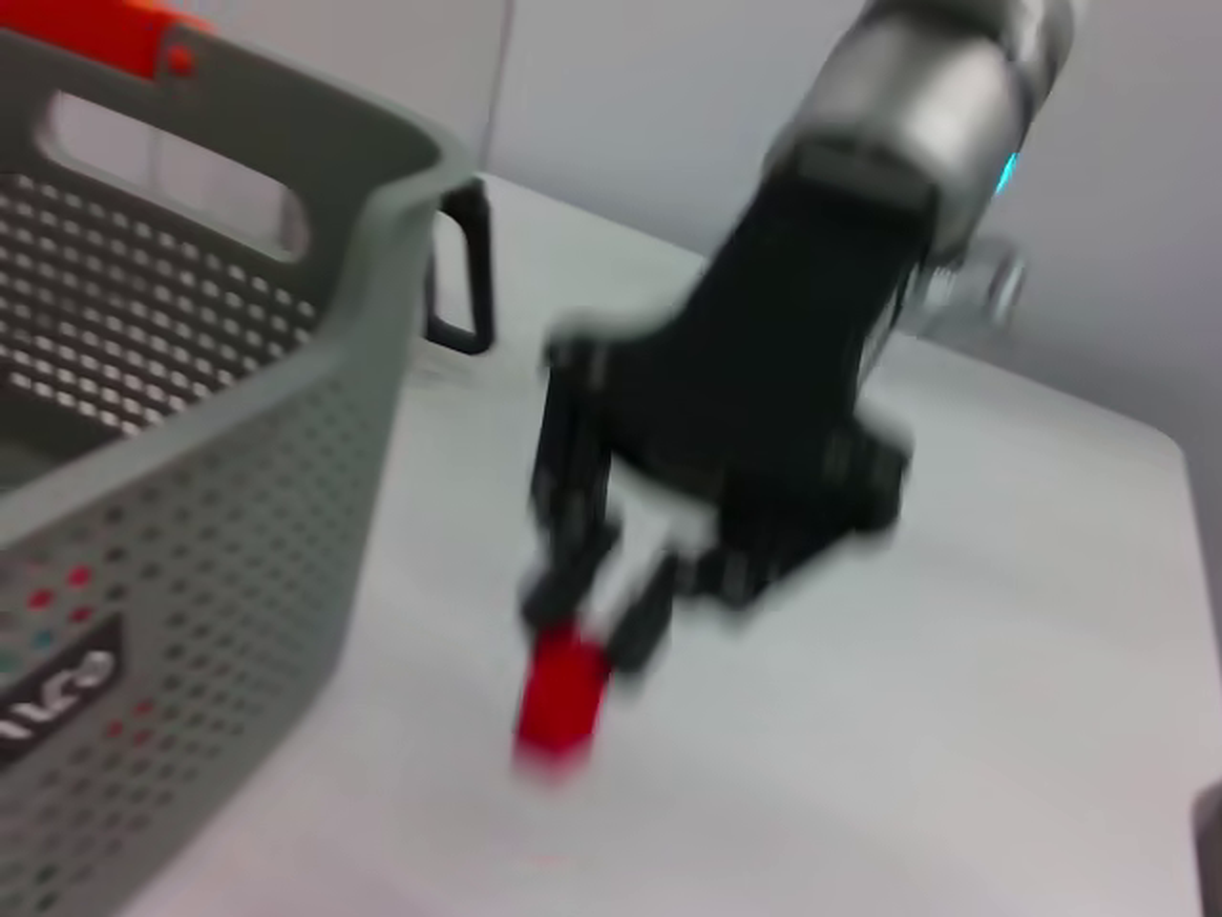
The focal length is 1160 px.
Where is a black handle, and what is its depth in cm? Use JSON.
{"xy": [472, 209], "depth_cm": 57.9}
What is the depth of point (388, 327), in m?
0.324
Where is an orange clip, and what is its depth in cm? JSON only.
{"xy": [117, 33], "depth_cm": 38.7}
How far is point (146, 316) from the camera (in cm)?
42.6
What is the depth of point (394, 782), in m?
0.384
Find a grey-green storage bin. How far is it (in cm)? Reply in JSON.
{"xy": [201, 381], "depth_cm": 42.7}
